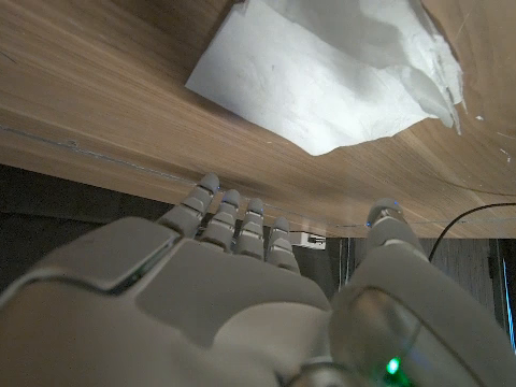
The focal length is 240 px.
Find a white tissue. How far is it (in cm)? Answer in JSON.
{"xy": [333, 70], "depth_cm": 15.3}
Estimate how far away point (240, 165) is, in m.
0.34
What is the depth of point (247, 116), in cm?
21.5
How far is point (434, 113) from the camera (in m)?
0.18
